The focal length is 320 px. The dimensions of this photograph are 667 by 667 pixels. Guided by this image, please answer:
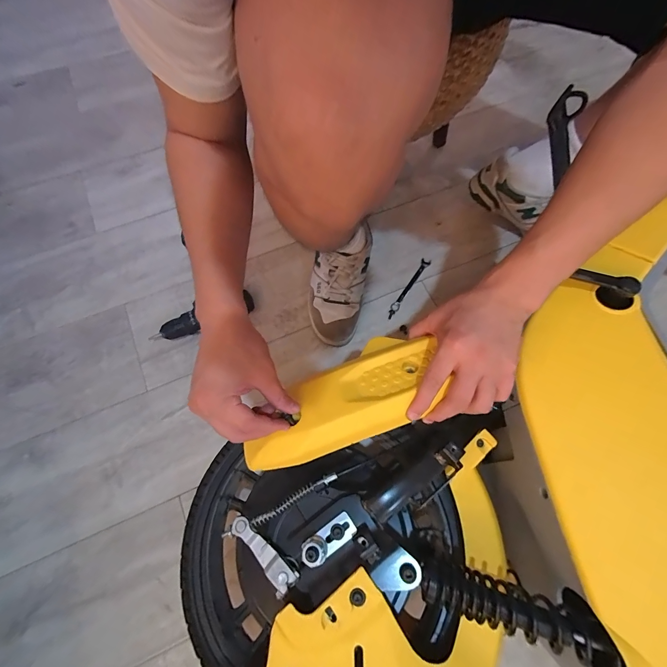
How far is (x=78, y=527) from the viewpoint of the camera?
1.755 feet

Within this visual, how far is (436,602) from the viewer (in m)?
0.386

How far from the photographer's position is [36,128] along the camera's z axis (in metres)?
0.868

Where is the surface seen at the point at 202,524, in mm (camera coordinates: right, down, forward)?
(-173, 253, 426)

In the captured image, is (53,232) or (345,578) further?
(53,232)

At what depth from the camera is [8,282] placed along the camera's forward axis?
69.0 cm

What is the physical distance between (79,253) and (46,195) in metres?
0.200

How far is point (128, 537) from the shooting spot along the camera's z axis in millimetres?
534

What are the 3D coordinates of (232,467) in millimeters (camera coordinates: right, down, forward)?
(-143, 191, 459)

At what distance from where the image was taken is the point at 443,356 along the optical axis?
314 mm

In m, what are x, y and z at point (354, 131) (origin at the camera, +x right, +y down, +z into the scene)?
(0.012, -0.120, 0.191)

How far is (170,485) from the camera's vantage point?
0.565m

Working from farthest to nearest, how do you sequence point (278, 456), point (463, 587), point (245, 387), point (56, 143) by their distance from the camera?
point (56, 143), point (463, 587), point (278, 456), point (245, 387)

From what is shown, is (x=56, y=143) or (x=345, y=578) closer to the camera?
(x=345, y=578)

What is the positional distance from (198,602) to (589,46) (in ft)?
5.511

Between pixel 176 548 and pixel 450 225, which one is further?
pixel 450 225

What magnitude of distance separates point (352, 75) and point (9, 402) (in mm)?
786

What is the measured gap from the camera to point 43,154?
2.741 feet

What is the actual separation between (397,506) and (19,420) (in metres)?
0.677

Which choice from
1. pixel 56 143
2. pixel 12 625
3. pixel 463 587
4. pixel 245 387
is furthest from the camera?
pixel 56 143

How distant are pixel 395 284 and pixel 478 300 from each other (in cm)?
38.8

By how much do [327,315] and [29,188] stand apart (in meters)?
0.805

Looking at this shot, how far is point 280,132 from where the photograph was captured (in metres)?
0.204
